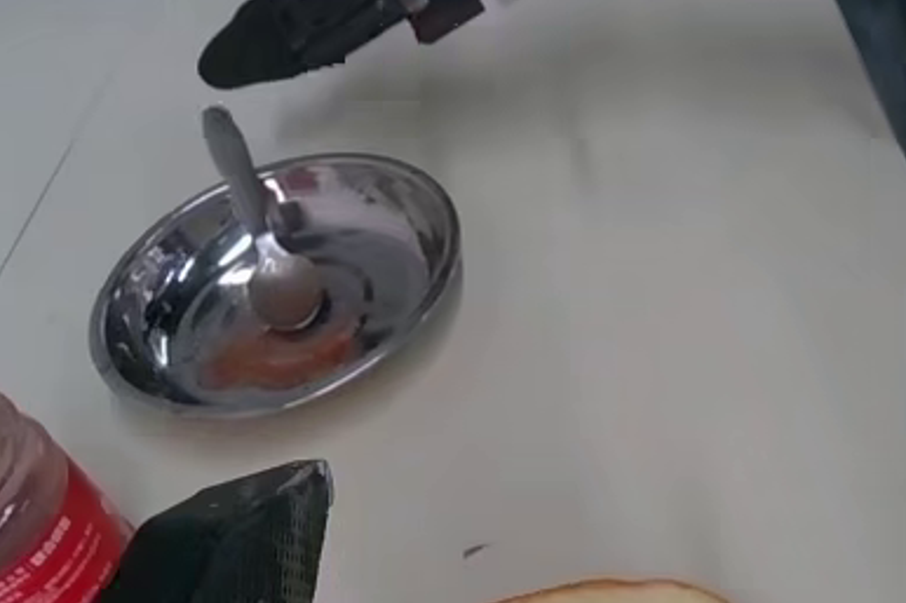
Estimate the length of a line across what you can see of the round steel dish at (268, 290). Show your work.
Physical size ≈ 13.7 cm
Opposite edges: (101, 375), (449, 200)
Size in the image = √((449 - 101)² + (375 - 200)²) = 390 px
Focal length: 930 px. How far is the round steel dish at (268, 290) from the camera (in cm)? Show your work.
Distance from the camera = focal length × physical size / size in the image = 930 × 13.7 / 390 = 32.7 cm
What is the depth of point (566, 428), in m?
0.293
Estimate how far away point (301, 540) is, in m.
0.093
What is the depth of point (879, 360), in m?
0.288
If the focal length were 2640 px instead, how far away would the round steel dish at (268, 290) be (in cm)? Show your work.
Distance from the camera = focal length × physical size / size in the image = 2640 × 13.7 / 390 = 92.7 cm
